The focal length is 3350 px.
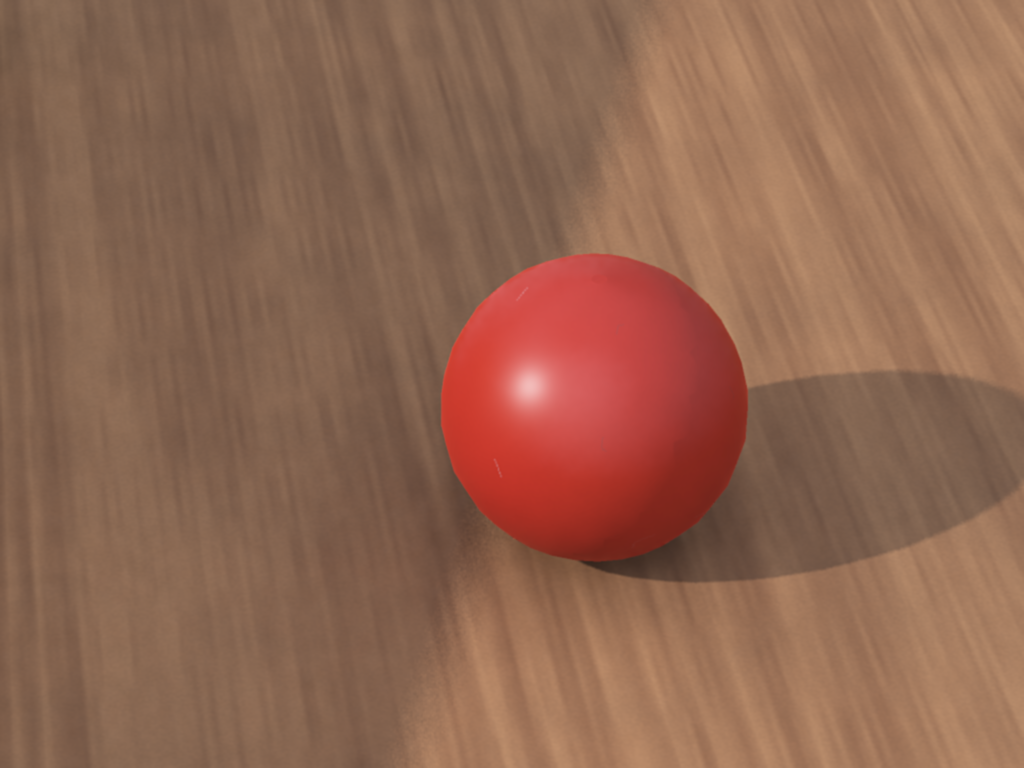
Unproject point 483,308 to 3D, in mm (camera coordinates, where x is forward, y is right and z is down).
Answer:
(611, -5, -14)

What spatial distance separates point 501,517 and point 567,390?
3.1 centimetres

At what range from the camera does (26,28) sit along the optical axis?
78.8 cm

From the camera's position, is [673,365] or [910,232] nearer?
[673,365]

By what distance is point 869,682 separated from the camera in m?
0.599

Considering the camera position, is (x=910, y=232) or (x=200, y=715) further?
(x=910, y=232)

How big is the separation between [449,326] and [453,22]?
0.419ft

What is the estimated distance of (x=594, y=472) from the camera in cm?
59.2

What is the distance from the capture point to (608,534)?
0.601 m

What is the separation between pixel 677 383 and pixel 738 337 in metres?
0.096

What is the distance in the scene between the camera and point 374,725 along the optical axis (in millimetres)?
588

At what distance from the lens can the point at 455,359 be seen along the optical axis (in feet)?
2.000

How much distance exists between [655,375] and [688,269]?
11.9 centimetres

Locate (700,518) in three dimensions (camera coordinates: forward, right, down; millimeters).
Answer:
(615, 35, 25)

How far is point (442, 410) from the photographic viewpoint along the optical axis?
2.018 feet

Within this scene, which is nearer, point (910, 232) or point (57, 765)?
point (57, 765)

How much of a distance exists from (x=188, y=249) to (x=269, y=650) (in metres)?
0.134

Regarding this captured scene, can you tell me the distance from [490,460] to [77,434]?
0.327ft

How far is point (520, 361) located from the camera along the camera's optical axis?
0.595 meters

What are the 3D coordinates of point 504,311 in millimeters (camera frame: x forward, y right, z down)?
(603, -1, -13)

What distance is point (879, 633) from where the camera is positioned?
0.611 meters
